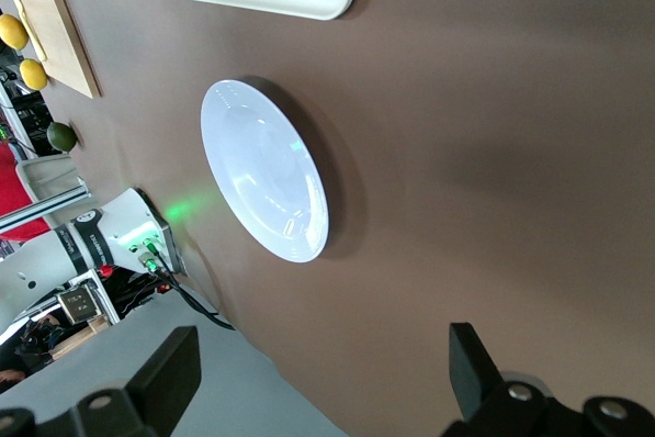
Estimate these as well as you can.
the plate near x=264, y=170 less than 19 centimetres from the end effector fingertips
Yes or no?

No.

